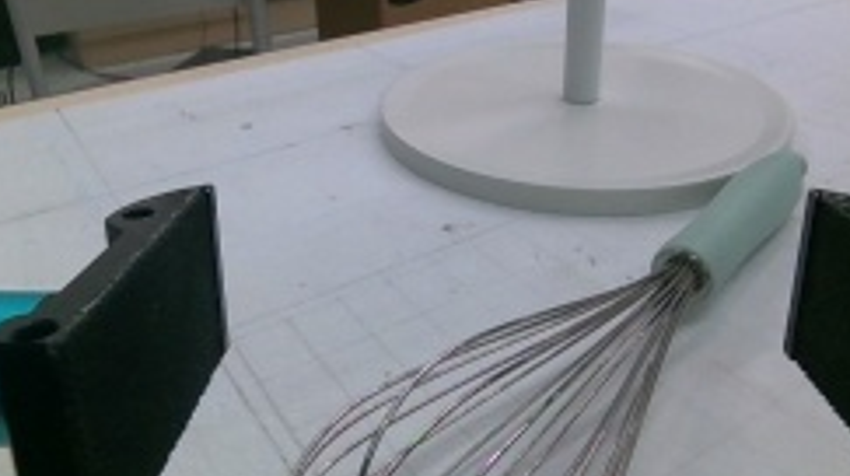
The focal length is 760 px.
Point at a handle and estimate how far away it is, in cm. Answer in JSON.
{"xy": [750, 208], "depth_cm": 27.5}
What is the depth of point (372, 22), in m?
1.949
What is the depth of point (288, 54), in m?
0.521
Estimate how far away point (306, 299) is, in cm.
27.0
